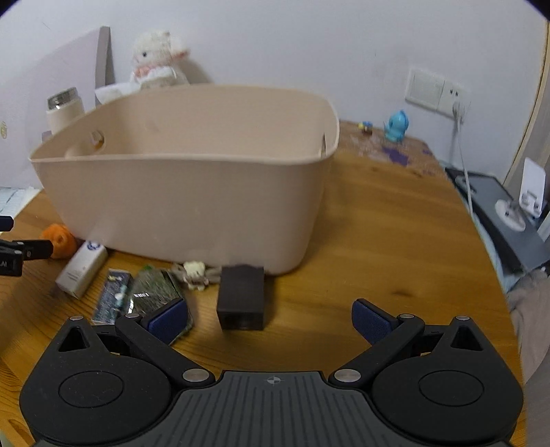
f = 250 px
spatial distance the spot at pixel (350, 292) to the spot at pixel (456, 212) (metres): 0.252
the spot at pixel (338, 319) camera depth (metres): 0.199
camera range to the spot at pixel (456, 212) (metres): 0.319
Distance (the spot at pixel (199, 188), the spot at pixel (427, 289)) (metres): 0.227
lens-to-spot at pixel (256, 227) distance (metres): 0.170
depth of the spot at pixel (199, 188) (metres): 0.148
